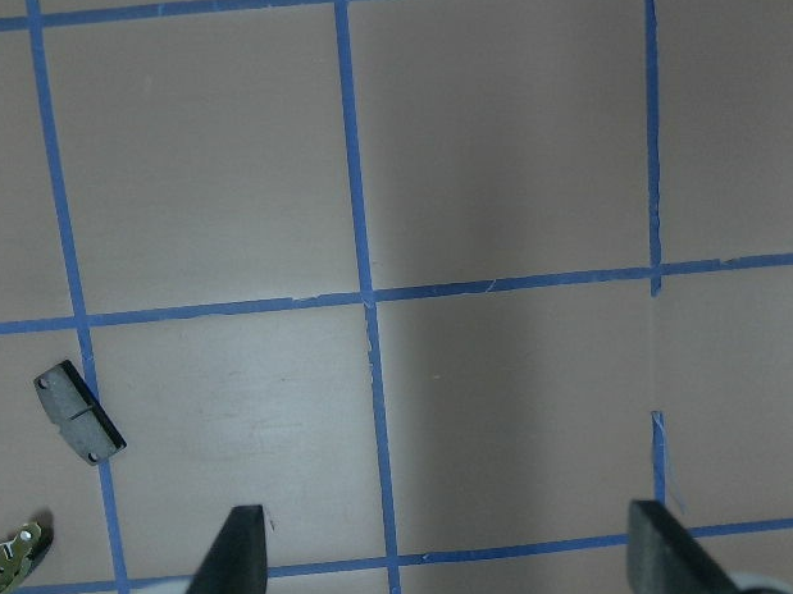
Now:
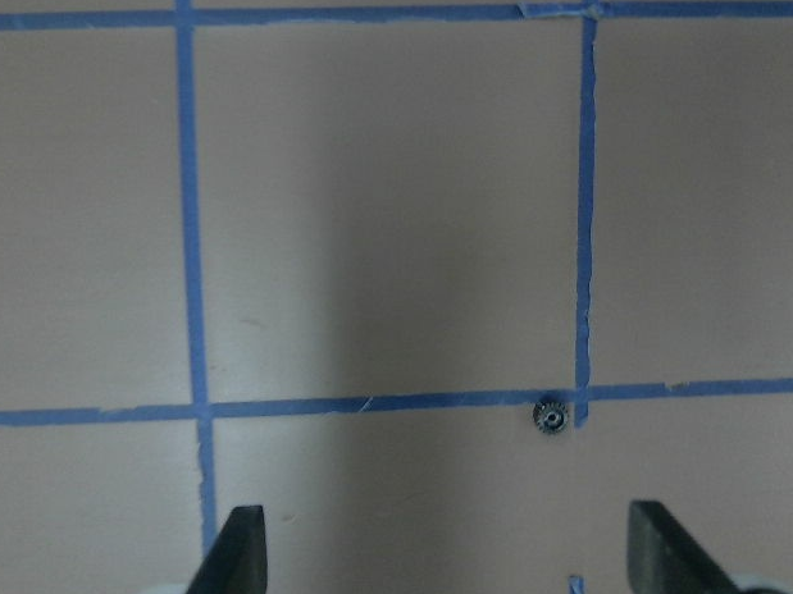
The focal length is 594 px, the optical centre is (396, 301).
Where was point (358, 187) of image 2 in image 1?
[479, 118]
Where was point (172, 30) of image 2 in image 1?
[331, 4]
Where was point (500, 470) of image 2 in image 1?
[594, 332]
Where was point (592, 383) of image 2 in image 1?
[663, 261]
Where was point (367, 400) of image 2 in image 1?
[491, 282]
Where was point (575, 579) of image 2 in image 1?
[657, 413]
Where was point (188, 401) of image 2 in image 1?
[358, 289]
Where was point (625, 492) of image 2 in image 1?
[692, 345]
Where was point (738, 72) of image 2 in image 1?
[768, 12]
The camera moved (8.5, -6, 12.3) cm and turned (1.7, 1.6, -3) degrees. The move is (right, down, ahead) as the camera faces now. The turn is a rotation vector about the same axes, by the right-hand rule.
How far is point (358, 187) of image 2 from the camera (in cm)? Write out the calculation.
Same point in image 1: (479, 118)
Lens distortion: small
Without the rotation = (479, 118) rotated by (-1.7, -1.6, 3) degrees = (470, 142)
Disparity in x = 470 - 358 = 112 px
Pixels from centre = 470 - 396 = 74 px
Depth = (focal length × move right - pixels from centre × move ahead) / disparity = (594 × 8.5 - 74 × 12.3) / 112 = (5049 - 910.2) / 112 = 4138.8 / 112 = 37.0 cm
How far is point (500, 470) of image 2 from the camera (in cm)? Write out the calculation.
Same point in image 1: (594, 332)
Lens distortion: small
Without the rotation = (594, 332) rotated by (-1.7, -1.6, 3) degrees = (574, 359)
Disparity in y = 359 - 470 = -111 px
Pixels from centre = 359 - 301 = 58 px
Depth = (focal length × move down - pixels from centre × move ahead) / disparity = (594 × (-6) - 58 × 12.3) / (-111) = (-3564 - 713.4) / (-111) = -4277.4 / (-111) = 38.5 cm
